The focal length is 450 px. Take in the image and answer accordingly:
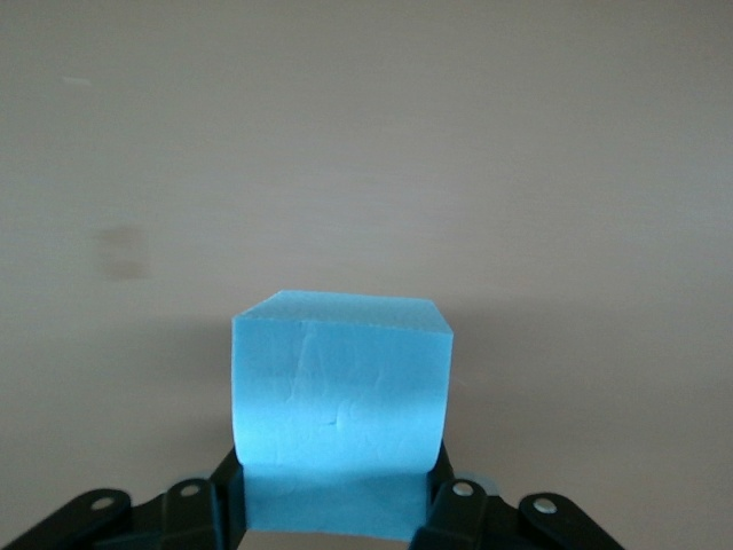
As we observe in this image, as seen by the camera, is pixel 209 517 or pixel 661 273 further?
pixel 661 273

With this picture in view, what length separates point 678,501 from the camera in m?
0.251

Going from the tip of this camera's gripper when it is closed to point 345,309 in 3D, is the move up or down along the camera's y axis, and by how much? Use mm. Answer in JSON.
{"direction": "up", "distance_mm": 52}

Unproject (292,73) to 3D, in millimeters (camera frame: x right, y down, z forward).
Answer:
(-41, -108, 232)

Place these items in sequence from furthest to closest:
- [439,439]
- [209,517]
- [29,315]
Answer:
[29,315]
[439,439]
[209,517]

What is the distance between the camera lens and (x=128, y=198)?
229 millimetres

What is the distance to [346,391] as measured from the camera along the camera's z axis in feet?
0.390

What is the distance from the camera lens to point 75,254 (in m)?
0.228

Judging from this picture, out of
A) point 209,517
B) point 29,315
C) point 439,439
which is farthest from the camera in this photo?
point 29,315

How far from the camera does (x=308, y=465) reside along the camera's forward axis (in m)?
0.123

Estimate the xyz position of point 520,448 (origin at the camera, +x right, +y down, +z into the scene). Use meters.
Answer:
(0.083, 0.093, 0.245)

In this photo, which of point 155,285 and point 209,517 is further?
point 155,285

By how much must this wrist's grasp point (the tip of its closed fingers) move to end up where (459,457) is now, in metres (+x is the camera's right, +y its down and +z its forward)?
(0.060, 0.035, 0.079)

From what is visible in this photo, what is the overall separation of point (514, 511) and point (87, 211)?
0.776ft

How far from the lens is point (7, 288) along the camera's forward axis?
227mm

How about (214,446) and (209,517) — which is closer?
(209,517)

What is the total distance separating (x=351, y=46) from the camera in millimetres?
234

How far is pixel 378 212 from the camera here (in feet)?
0.778

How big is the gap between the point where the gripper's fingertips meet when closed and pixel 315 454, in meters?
0.045

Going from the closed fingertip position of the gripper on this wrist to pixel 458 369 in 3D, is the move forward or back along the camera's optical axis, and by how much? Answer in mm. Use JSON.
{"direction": "forward", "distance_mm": 77}

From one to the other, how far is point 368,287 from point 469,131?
0.100 meters

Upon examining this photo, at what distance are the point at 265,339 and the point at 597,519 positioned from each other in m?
0.237

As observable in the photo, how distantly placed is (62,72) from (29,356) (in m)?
0.147

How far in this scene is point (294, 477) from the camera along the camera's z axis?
123 mm

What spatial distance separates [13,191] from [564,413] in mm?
315

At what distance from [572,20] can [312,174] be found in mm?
165

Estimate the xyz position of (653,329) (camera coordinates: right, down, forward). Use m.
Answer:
(0.159, 0.028, 0.248)
